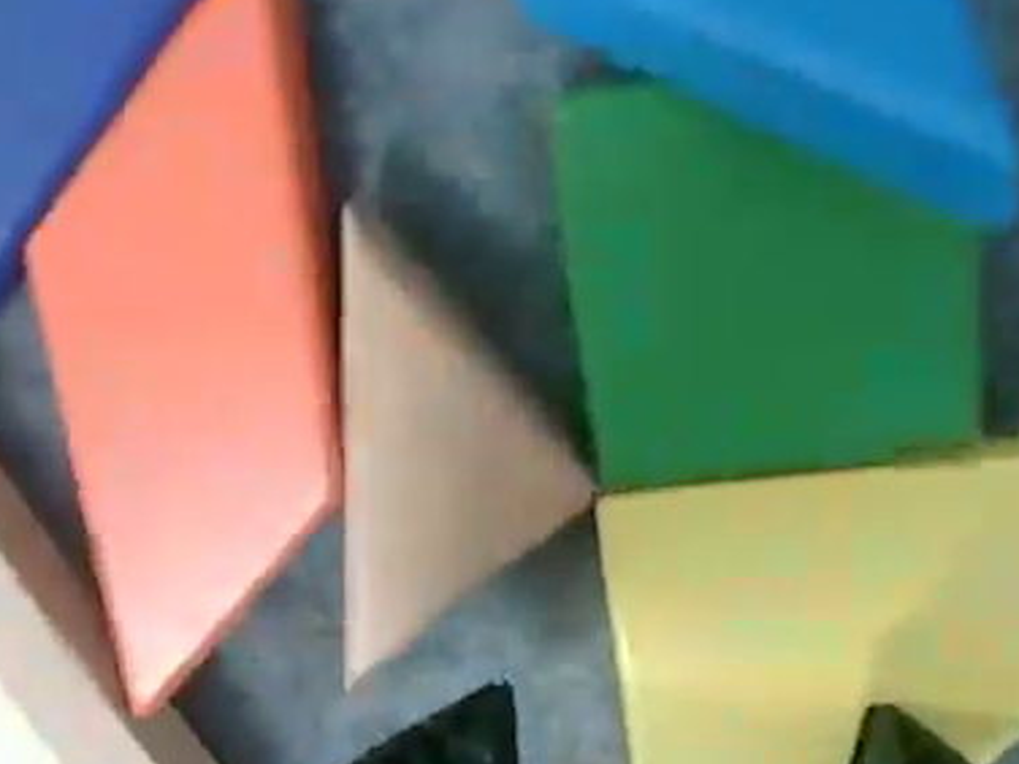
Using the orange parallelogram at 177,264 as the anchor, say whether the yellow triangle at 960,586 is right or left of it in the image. Right.
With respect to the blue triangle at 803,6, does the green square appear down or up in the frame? Down.
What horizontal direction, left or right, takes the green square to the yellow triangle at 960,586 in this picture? Right.
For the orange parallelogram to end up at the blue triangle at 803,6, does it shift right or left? Right.
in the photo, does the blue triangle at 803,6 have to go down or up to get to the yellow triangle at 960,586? Down.
